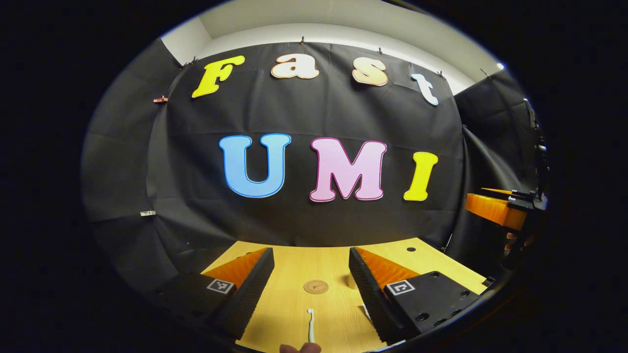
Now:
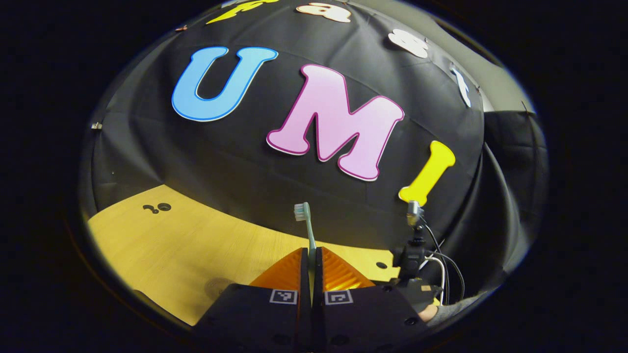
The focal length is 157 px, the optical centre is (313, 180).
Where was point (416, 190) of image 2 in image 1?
[415, 190]
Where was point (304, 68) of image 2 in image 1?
[313, 144]
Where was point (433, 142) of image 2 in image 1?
[415, 154]
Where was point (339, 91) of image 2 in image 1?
[340, 153]
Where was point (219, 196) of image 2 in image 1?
[287, 236]
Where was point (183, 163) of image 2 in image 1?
[253, 223]
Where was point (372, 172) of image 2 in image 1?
[378, 193]
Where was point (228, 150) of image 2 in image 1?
[286, 208]
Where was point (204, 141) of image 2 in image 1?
[267, 206]
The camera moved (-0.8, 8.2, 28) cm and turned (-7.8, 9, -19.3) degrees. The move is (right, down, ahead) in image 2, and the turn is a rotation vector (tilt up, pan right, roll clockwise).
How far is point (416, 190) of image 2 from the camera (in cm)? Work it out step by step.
Match in image 1: (415, 190)
Lens distortion: too large to triangulate
Depth by eye ≈ 50.7 cm
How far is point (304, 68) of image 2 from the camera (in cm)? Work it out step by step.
Match in image 1: (313, 144)
Lens distortion: too large to triangulate
Depth by eye ≈ 33.1 cm
